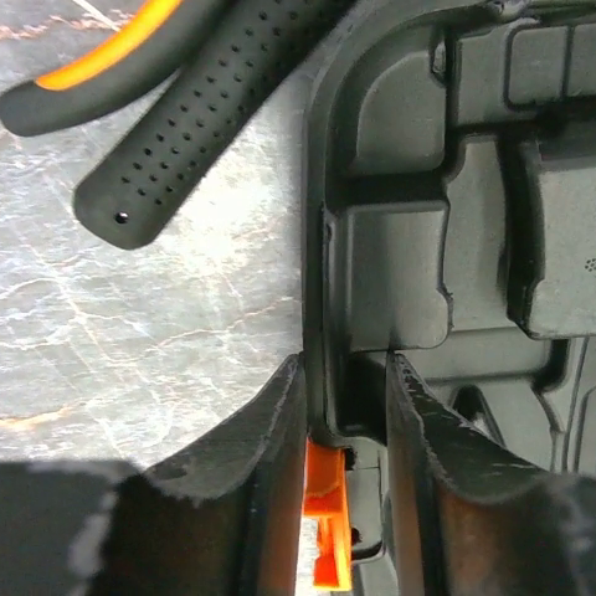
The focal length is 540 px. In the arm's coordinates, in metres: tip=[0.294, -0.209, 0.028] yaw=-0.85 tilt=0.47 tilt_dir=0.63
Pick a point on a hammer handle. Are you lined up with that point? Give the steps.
Hammer handle: pixel (194, 124)
Spot straight below the gripper: (347, 366)
Error right in the picture ≈ -0.036 m
Error up in the picture ≈ 0.064 m
Picture right, in the arm's axes = (cos(yaw), sin(yaw)) = (cos(-0.85), sin(-0.85)) = (0.660, -0.751)
Picture up, in the arm's axes = (-sin(yaw), cos(yaw)) = (0.751, 0.660)
Move = error right × picture right + error up × picture up = -0.036 × (0.660, -0.751) + 0.064 × (0.751, 0.660) = (0.024, 0.069) m
Goal = tip + move = (0.294, -0.209) + (0.024, 0.069) = (0.318, -0.140) m
Distance to move = √(0.024² + 0.069²) = 0.073 m
Lined up (within 0.02 m)? 0.073 ≥ 0.02, so no
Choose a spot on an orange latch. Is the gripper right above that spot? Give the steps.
Orange latch: pixel (323, 498)
Spot straight below the gripper: (347, 366)
Error right in the picture ≈ -0.008 m
Error up in the picture ≈ -0.025 m
Picture right, in the arm's axes = (cos(yaw), sin(yaw)) = (cos(-0.85), sin(-0.85)) = (0.660, -0.751)
Picture up, in the arm's axes = (-sin(yaw), cos(yaw)) = (0.751, 0.660)
Move = error right × picture right + error up × picture up = -0.008 × (0.660, -0.751) + (-0.025) × (0.751, 0.660) = (-0.024, -0.010) m
Goal = tip + move = (0.294, -0.209) + (-0.024, -0.010) = (0.270, -0.219) m
Distance to move = √((-0.024)² + (-0.010)²) = 0.026 m
Lined up (within 0.02 m)? 0.026 ≥ 0.02, so no
